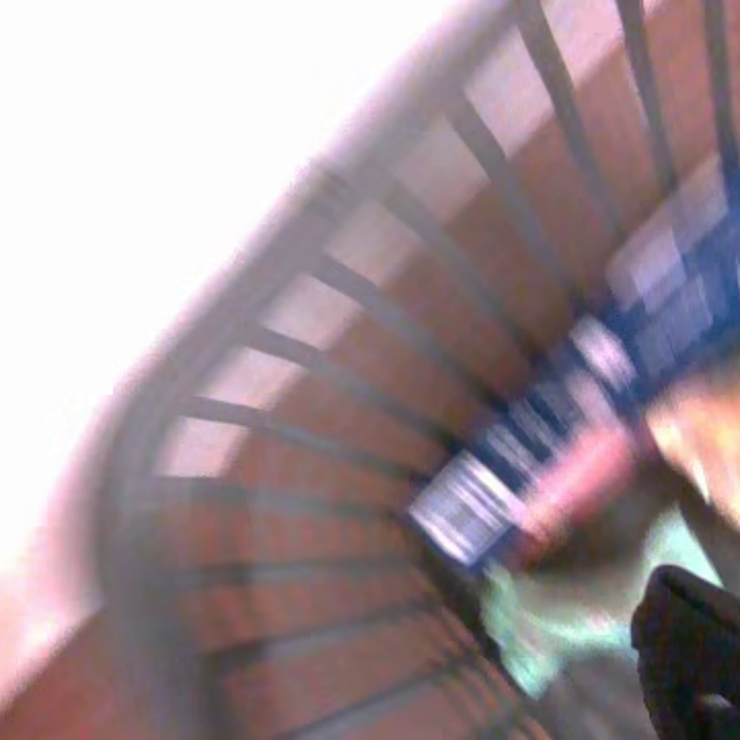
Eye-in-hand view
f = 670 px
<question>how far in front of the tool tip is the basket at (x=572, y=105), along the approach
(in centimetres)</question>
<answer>21 centimetres</answer>
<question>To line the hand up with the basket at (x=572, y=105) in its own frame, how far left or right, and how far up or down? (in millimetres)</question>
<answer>right: 104 millimetres and up: 51 millimetres</answer>
